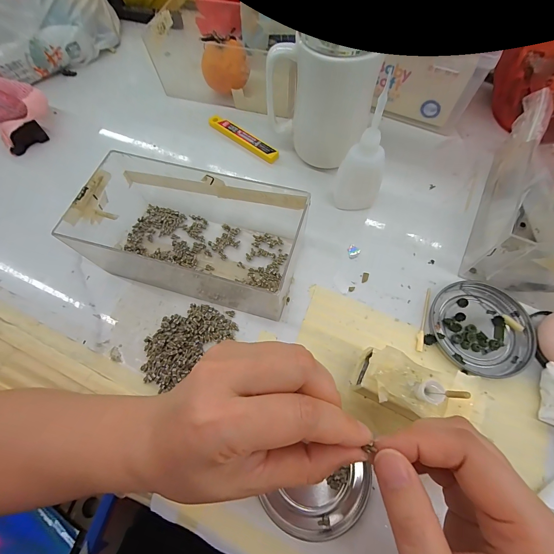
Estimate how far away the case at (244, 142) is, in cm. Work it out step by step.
Edge pixels: (210, 117), (277, 159)
Physical size: about 9.3 cm
Size in pixels = sqrt((277 - 210)^2 + (159 - 117)^2) = 79 px
Focal length: about 290 px
Distance = focal length * physical size / size in pixels = 290 * 9.3 / 79 = 34.1 cm
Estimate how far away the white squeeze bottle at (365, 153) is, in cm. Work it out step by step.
Edge pixels: (390, 66), (353, 211)
Physical size: about 13.3 cm
Size in pixels = sqrt((390 - 353)^2 + (211 - 66)^2) = 150 px
Distance = focal length * physical size / size in pixels = 290 * 13.3 / 150 = 25.7 cm
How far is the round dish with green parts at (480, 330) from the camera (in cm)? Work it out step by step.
Edge pixels: (425, 336), (536, 336)
Physical size: about 9.3 cm
Size in pixels = 536 - 425 = 111 px
Distance = focal length * physical size / size in pixels = 290 * 9.3 / 111 = 24.3 cm
